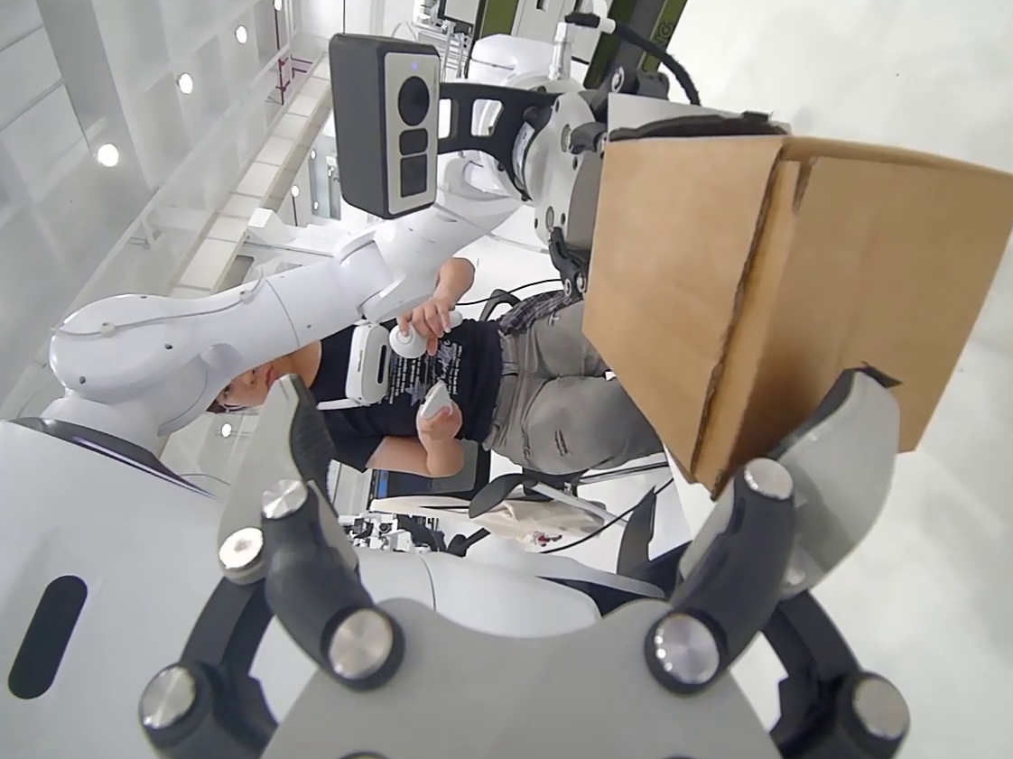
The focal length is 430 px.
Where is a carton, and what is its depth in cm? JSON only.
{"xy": [792, 278], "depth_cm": 8.5}
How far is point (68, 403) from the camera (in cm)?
35.1
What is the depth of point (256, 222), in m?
4.364
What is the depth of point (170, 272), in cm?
414.9
